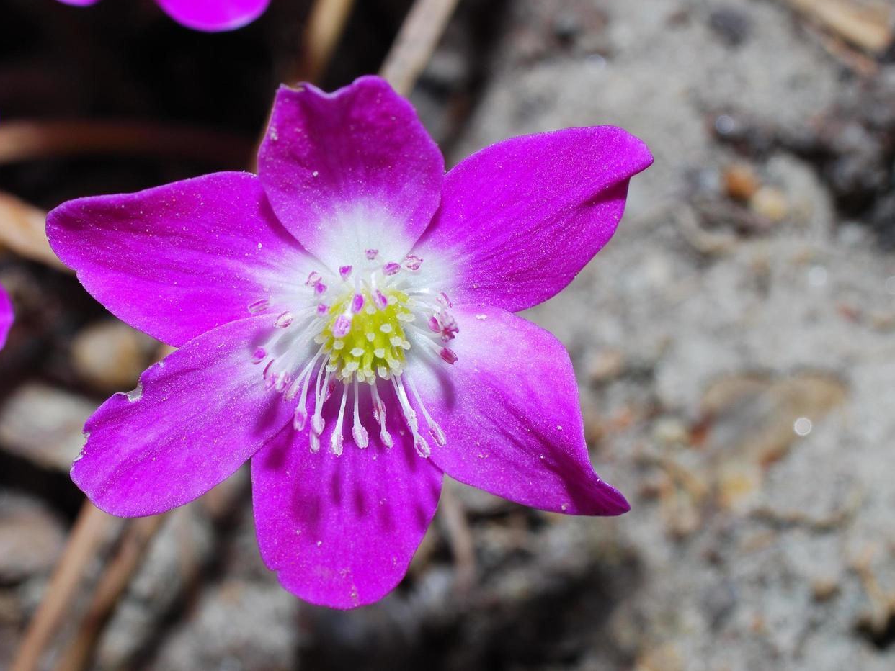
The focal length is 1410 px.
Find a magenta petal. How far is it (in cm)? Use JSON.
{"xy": [181, 252], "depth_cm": 5.1}
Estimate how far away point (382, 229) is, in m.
0.053
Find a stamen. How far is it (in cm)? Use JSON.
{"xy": [317, 409], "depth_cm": 5.4}
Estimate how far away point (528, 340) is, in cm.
5.3
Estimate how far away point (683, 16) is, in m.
0.070
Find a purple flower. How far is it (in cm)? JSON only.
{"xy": [365, 343], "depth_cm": 5.6}
